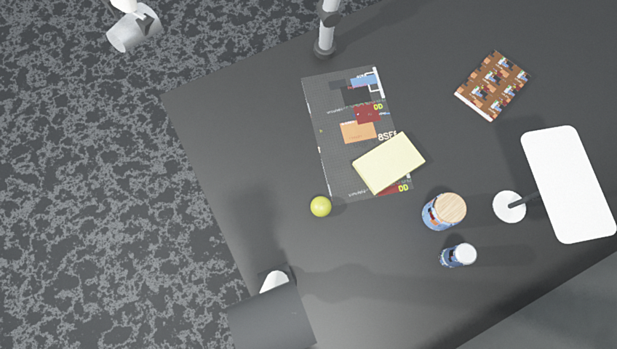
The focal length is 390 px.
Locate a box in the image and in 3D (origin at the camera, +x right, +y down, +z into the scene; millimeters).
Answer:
[388, 163], at (239, -34, 1171)

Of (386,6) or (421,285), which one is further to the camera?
(386,6)

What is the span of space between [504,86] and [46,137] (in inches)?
81.09

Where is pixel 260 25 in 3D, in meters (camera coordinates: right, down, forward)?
(-0.269, -0.826, 2.168)

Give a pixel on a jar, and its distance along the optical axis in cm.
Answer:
[444,211], 103.6 cm

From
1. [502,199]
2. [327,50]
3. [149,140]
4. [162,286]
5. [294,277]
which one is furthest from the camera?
[149,140]

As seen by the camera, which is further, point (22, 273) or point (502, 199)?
point (22, 273)

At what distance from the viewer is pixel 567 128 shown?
94.8cm

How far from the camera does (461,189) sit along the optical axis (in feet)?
3.867

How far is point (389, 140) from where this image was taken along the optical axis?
1.193 m

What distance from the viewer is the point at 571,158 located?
36.38 inches

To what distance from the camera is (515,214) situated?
1.151 meters

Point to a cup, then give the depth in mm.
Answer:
[132, 30], 915 mm

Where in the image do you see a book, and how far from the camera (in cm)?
(492,86), 126.2 cm

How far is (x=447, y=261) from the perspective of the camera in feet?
3.482

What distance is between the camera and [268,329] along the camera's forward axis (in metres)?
0.392

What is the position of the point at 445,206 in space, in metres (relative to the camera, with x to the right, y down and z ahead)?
(0.365, 0.084, 1.041)

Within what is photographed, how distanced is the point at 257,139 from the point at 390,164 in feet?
1.358

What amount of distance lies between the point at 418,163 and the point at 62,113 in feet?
5.905

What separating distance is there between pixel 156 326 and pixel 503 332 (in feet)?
4.531

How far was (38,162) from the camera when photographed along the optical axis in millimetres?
1906
